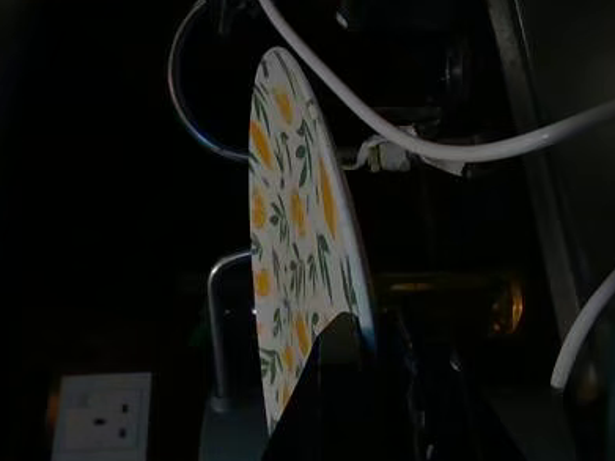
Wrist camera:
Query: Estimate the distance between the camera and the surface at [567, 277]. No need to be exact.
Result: 471 mm
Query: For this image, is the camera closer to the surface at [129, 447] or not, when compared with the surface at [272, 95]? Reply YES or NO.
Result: NO
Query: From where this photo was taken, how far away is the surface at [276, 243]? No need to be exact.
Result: 225 mm
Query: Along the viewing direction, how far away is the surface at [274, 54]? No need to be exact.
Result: 167 mm
